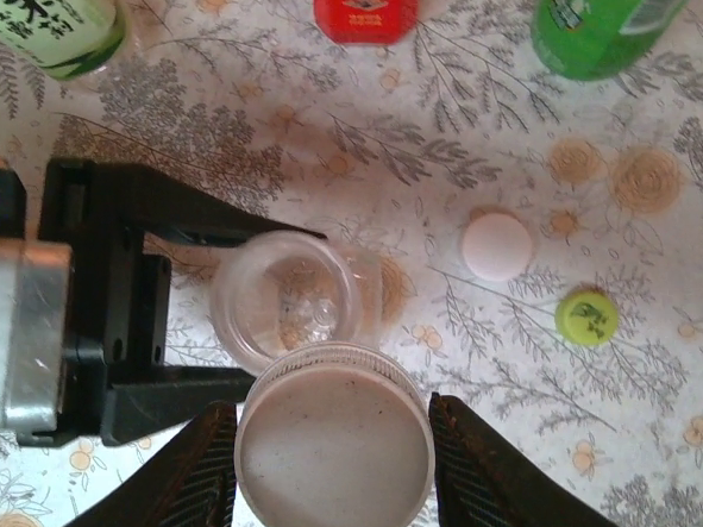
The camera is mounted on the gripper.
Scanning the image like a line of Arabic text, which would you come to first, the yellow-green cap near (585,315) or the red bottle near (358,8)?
the yellow-green cap
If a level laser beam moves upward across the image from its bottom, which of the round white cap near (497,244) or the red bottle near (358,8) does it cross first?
the round white cap
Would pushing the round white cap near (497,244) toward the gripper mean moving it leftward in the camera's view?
yes
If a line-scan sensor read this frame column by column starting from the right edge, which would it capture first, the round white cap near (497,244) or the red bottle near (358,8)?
the round white cap
